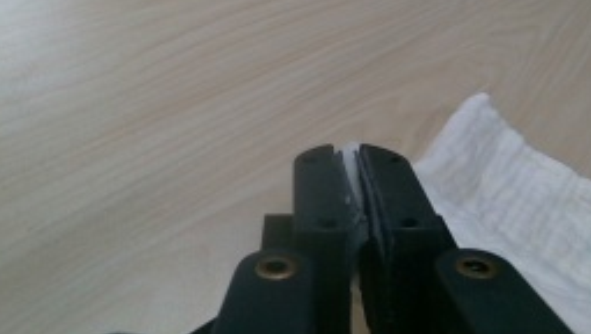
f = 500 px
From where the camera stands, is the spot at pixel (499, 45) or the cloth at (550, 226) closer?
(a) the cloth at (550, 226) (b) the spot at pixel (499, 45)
(a)
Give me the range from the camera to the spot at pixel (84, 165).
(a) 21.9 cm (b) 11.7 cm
(a)
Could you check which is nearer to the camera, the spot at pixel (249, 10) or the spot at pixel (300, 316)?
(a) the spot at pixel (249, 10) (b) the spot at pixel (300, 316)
(b)
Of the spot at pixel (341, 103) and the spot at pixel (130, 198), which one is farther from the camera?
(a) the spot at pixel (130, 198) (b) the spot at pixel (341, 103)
(b)
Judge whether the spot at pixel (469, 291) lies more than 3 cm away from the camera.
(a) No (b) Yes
(b)
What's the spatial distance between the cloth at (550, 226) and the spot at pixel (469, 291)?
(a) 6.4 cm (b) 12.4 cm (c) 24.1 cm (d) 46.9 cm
(c)
